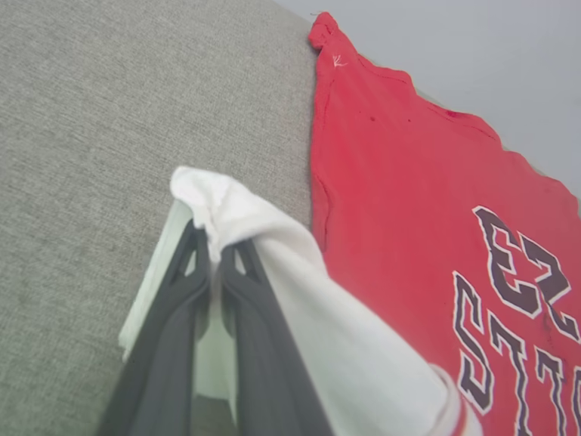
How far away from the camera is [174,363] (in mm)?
61

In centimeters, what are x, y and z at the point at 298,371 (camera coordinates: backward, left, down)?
(-6.4, -0.1, 2.6)

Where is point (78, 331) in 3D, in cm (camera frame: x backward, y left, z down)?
(-11.6, 7.1, 3.9)

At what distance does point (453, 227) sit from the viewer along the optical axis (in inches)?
10.58

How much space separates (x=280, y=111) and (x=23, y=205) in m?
0.161

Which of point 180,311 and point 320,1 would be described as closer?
point 180,311

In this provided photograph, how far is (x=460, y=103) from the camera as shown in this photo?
676mm

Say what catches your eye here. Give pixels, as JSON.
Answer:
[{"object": "white sleeve", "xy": [276, 257]}]

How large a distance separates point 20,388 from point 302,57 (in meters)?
0.290

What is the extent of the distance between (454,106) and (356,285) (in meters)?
0.599

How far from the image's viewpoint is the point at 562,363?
25.3 cm

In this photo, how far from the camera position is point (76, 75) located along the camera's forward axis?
0.532ft

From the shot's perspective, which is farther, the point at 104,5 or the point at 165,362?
the point at 104,5

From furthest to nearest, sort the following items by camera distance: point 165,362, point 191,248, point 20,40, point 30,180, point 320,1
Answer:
1. point 320,1
2. point 20,40
3. point 30,180
4. point 191,248
5. point 165,362

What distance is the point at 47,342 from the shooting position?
0.359 ft

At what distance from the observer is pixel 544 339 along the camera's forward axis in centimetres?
25.5

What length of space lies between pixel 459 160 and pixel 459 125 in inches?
2.77

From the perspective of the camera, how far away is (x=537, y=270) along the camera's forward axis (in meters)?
0.300
